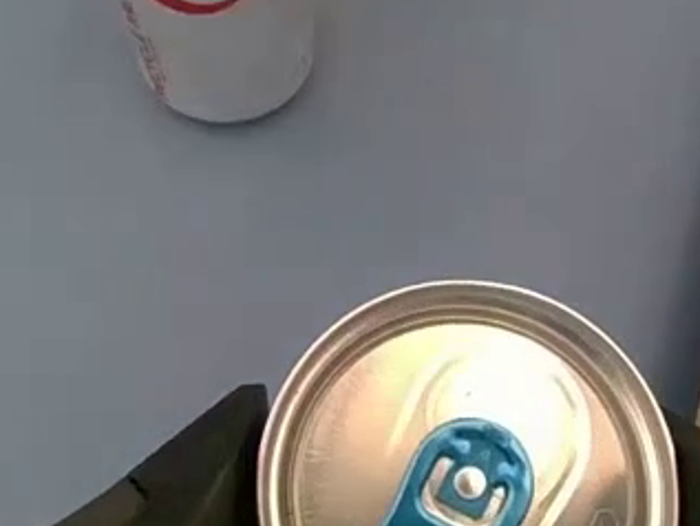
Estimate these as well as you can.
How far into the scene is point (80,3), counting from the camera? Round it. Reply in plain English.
The camera depth at point (80,3) is 30cm.
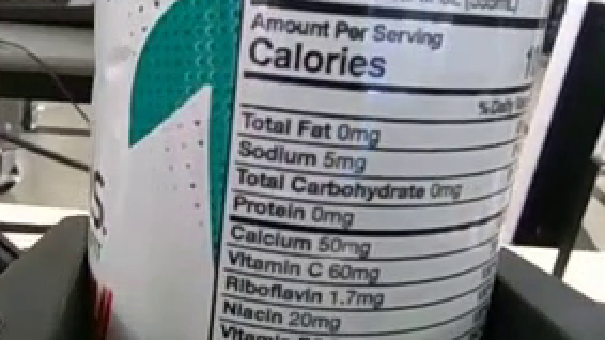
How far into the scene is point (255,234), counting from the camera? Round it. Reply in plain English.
The camera depth at point (255,234) is 7cm.
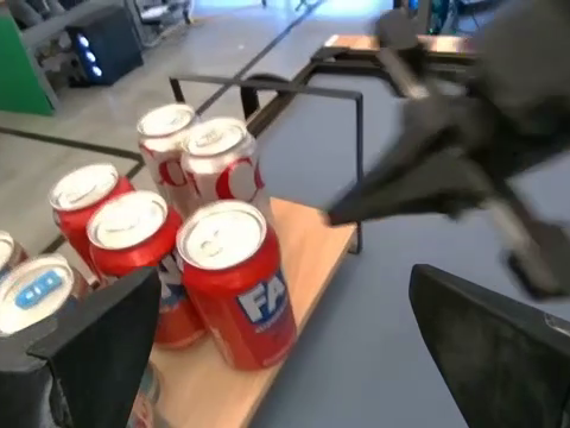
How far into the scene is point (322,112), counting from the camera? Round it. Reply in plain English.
The camera depth at point (322,112) is 66cm.
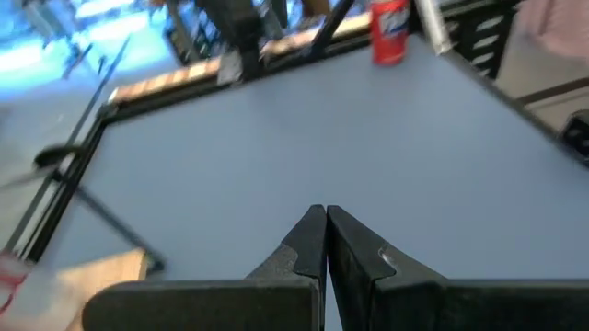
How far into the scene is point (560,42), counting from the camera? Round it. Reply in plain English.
The camera depth at point (560,42) is 219cm.
